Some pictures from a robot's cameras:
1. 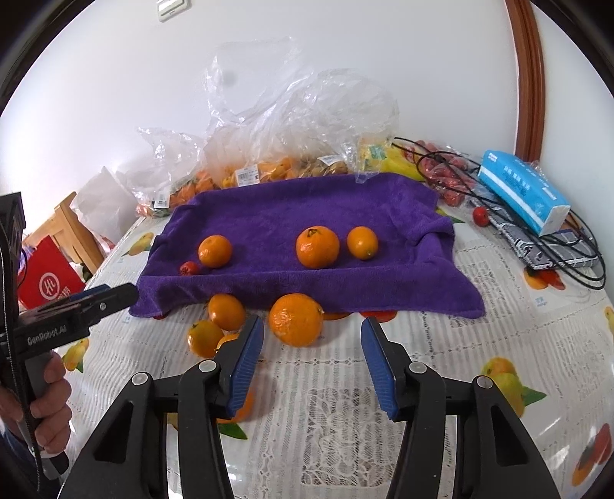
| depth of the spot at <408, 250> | 24 centimetres |
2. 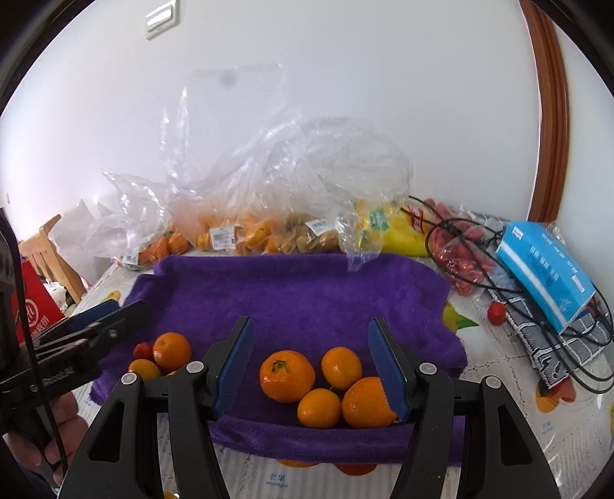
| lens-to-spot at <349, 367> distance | 17 centimetres |
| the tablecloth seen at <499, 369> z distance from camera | 16 centimetres |
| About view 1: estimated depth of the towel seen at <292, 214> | 34 centimetres |
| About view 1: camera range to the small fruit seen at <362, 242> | 23 centimetres |
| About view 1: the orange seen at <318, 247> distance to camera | 23 centimetres |
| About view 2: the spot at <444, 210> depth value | 35 centimetres |
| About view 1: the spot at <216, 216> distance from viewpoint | 36 centimetres |
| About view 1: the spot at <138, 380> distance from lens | 6 centimetres |
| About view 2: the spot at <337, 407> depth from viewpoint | 15 centimetres |
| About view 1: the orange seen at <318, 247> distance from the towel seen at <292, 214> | 13 centimetres |
